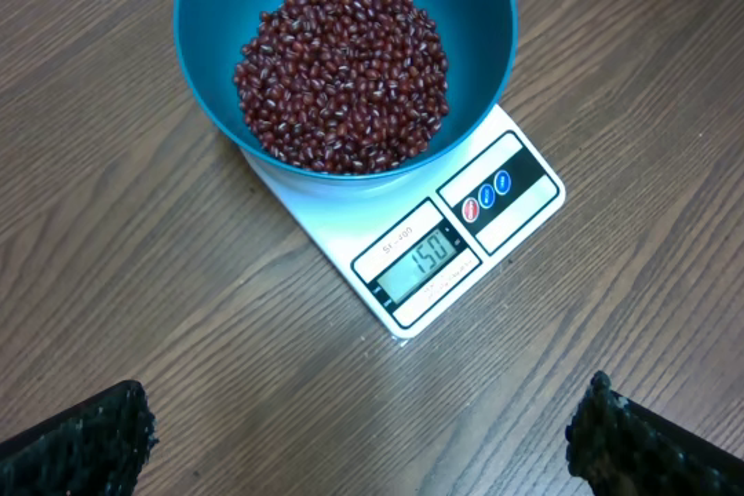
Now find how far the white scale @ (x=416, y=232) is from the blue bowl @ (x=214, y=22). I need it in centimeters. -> 16.6 centimetres.
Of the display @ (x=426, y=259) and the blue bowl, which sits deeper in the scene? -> The display.
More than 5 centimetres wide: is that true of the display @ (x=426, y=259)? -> No.
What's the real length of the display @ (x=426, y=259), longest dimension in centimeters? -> 5.1 centimetres.
